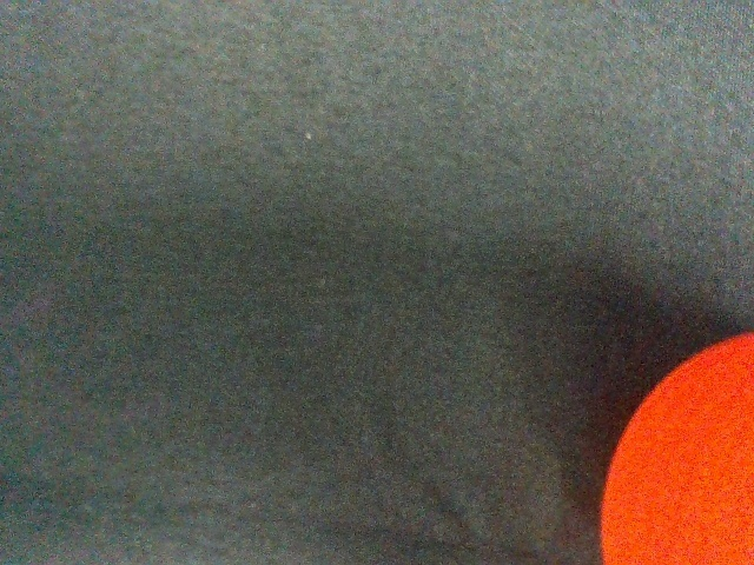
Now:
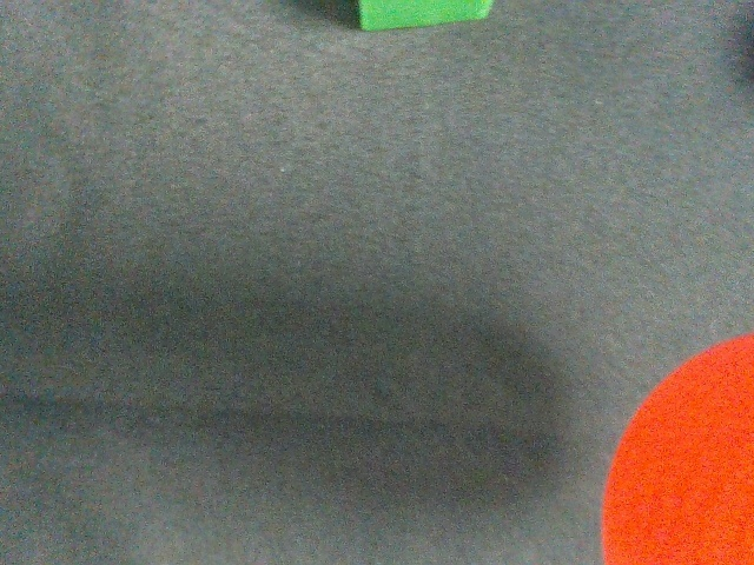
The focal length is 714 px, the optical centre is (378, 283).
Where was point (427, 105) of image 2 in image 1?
[539, 56]
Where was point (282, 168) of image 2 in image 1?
[308, 136]
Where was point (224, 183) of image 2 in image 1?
[218, 151]
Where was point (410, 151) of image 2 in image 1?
[507, 124]
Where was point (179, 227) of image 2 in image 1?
[144, 213]
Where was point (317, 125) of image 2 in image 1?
[368, 74]
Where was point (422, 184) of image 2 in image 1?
[521, 176]
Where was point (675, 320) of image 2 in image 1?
out of view
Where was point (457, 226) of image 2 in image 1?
[570, 246]
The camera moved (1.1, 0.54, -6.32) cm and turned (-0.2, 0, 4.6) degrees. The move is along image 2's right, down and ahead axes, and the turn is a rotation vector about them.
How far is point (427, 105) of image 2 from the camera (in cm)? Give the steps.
Match in image 1: (539, 56)
Lens distortion: small
Without the rotation = (539, 56) rotated by (0.2, 0, -4.6) degrees = (520, 41)
Shift in x = 520 - 427 = 93 px
Pixels from centre = 520 - 378 = 142 px
Depth = (focal length · move right - pixels from centre · move ahead) / shift = (714 · 1.1 - 142 · (-6.32)) / 93 = (785.4 - (-897.44)) / 93 = 1682.84 / 93 = 18.1 cm
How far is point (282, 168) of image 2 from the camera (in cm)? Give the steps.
Match in image 1: (308, 136)
Lens distortion: small
Without the rotation = (308, 136) rotated by (0.2, 0, -4.6) degrees = (296, 139)
Shift in y = 139 - 168 = -29 px
Pixels from centre = 139 - 283 = -144 px
Depth = (focal length · move down - pixels from centre · move ahead) / shift = (714 · 0.54 - (-144) · (-6.32)) / (-29) = (385.56 - 910.08) / (-29) = -524.52 / (-29) = 18.1 cm
